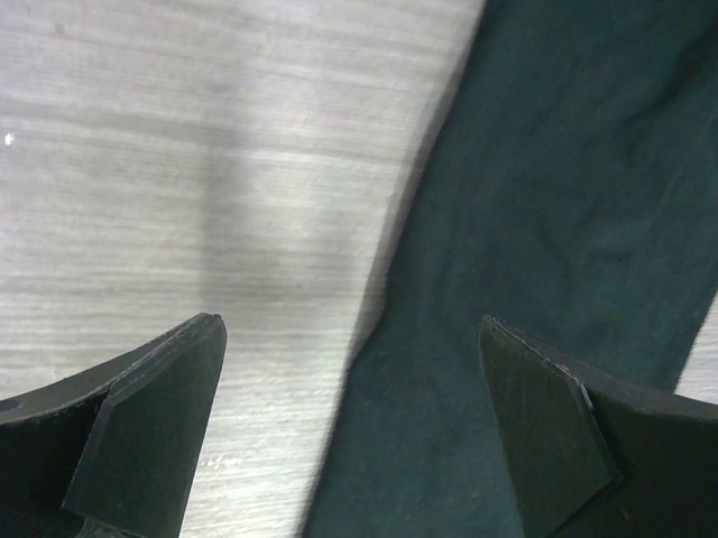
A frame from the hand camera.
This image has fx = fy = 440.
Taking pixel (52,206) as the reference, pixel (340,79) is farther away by 25 millimetres.
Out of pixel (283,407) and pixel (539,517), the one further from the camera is pixel (283,407).
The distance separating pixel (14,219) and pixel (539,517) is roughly 196 millimetres.
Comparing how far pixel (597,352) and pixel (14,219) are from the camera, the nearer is pixel (14,219).
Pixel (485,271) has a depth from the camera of 221 millimetres.
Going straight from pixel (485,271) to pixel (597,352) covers 97 millimetres.
